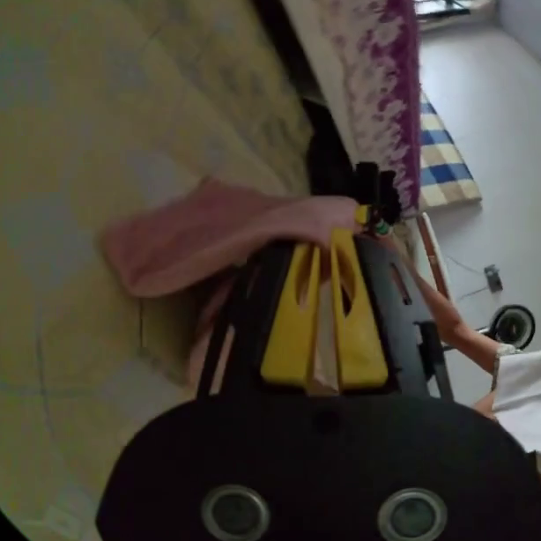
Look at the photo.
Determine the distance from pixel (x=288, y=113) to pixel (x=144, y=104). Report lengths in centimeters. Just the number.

67.4

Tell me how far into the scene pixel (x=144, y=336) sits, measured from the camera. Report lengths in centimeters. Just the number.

24.2

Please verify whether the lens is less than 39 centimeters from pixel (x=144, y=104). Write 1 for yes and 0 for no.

1

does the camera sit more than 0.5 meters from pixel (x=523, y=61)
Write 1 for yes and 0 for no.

1

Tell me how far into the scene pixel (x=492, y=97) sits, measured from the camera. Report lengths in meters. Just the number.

1.438

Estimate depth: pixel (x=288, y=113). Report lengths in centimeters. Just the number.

79.1

